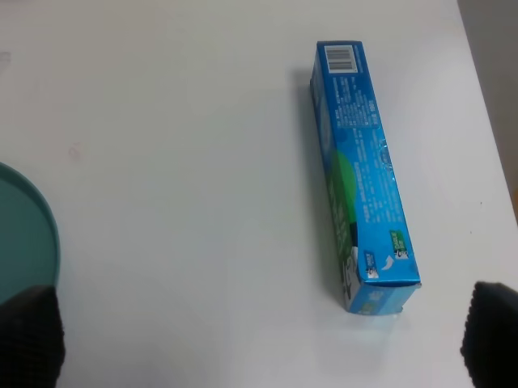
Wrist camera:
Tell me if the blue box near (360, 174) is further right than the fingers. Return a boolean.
true
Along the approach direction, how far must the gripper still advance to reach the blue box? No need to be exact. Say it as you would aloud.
two hundred fifty-one millimetres
